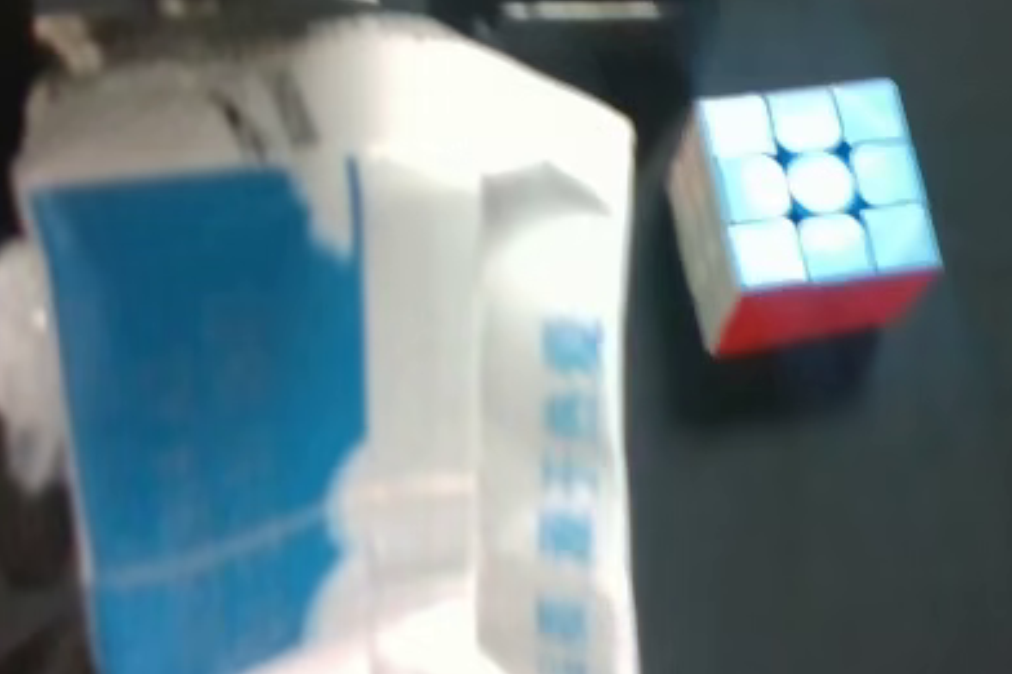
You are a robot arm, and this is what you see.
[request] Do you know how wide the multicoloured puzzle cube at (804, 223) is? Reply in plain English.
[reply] I'd estimate 7.2 cm.
